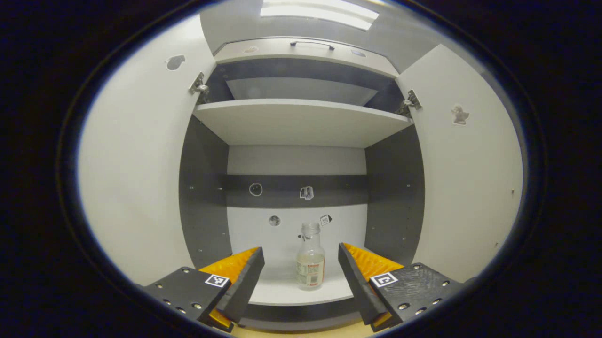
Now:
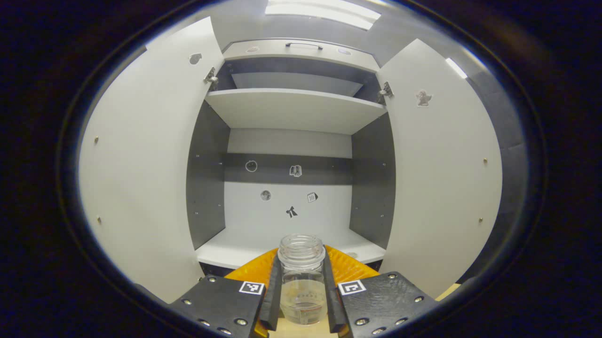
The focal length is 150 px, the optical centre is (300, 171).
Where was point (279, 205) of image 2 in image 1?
[290, 231]
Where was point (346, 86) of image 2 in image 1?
[360, 93]
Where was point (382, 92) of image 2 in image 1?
[406, 102]
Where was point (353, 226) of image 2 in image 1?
[369, 244]
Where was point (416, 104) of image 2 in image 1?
[451, 121]
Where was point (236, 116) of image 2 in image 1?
[234, 132]
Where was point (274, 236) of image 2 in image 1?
[287, 263]
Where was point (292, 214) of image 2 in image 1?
[304, 238]
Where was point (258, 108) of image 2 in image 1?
[261, 123]
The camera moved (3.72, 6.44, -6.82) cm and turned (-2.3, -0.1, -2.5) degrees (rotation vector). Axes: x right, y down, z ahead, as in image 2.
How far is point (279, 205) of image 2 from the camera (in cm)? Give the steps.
Same point in image 1: (290, 231)
Lens distortion: too large to triangulate
Estimated depth ≈ 56.1 cm
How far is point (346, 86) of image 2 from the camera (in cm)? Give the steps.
Same point in image 1: (360, 93)
Lens distortion: too large to triangulate
Estimated depth ≈ 46.7 cm
